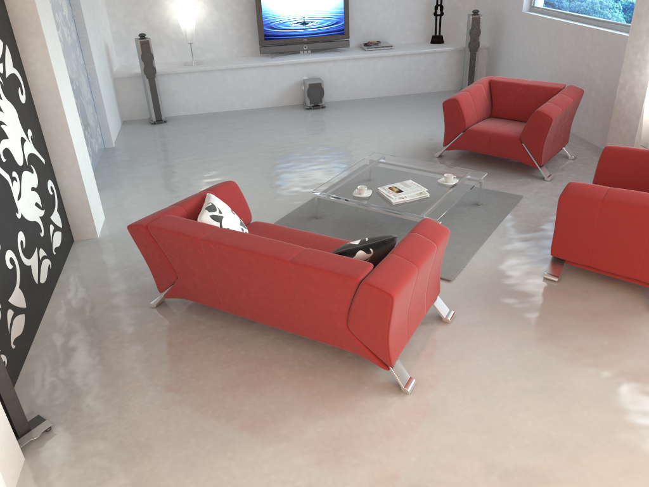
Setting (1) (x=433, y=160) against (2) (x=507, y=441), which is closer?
(2) (x=507, y=441)

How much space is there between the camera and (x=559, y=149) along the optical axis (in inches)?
231

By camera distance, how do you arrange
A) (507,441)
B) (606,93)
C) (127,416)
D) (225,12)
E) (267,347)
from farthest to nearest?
(225,12), (606,93), (267,347), (127,416), (507,441)

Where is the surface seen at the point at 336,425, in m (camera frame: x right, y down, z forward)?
(0.06, 0.94, 2.91)

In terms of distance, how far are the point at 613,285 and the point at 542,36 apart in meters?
4.40

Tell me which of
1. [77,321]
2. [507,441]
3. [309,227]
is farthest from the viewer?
[309,227]

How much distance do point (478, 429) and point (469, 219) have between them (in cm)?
239

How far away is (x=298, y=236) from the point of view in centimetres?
389

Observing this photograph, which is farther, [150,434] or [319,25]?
[319,25]

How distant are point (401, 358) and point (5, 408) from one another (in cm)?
212

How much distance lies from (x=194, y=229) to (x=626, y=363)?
2615 millimetres

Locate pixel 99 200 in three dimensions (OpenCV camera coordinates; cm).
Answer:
(-204, -39, 508)

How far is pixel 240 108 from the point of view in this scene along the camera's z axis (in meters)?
8.27

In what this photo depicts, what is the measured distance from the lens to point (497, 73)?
8.40 meters

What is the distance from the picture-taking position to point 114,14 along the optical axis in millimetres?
7913

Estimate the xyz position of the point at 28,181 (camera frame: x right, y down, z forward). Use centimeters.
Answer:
(-207, -43, 393)

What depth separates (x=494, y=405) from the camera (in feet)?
9.79

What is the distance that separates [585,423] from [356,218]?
2.62 meters

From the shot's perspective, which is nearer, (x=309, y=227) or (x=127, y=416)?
(x=127, y=416)

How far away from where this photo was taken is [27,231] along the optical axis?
379cm

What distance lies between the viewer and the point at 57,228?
14.6 ft

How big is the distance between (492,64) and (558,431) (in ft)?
22.6

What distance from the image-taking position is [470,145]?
19.3 feet
